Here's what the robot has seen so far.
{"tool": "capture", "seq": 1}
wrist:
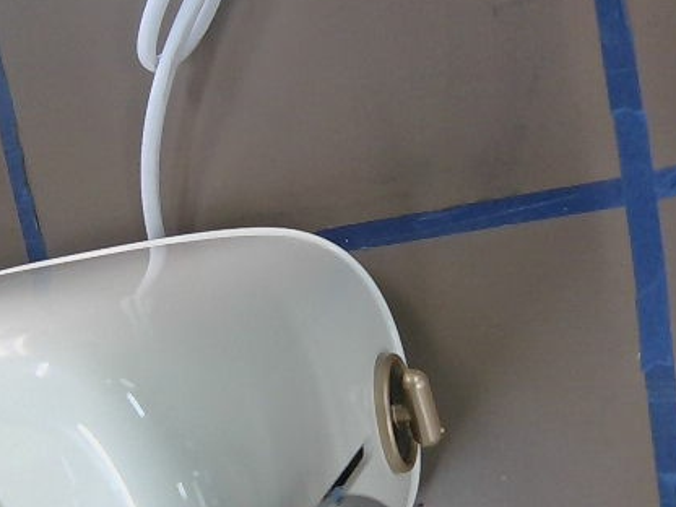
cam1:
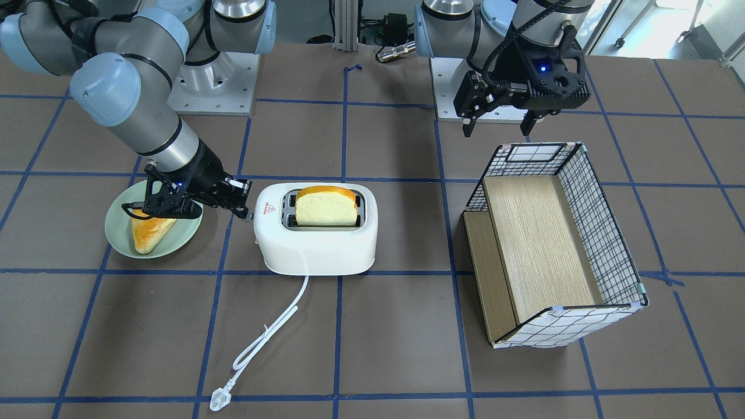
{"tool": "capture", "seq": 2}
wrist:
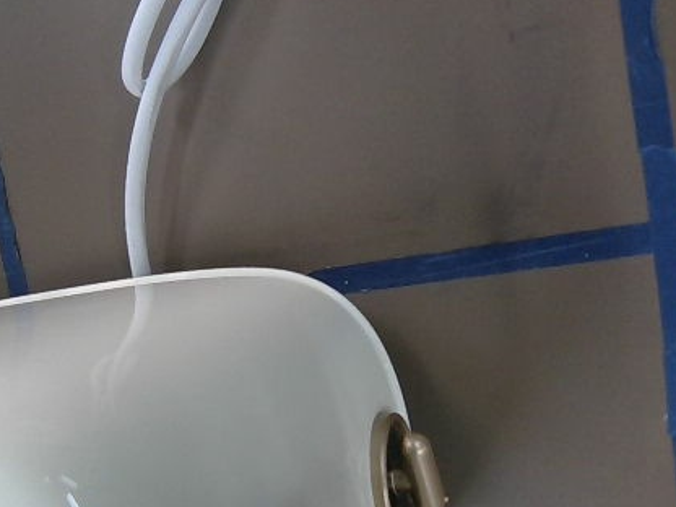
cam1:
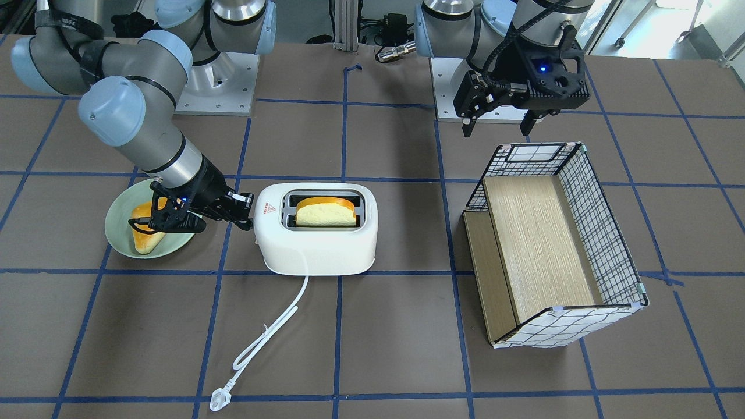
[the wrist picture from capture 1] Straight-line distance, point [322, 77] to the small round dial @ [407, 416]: 12.7 cm.
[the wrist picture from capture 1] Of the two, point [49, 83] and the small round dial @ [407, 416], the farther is point [49, 83].
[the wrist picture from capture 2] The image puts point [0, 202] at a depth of 30.2 cm.
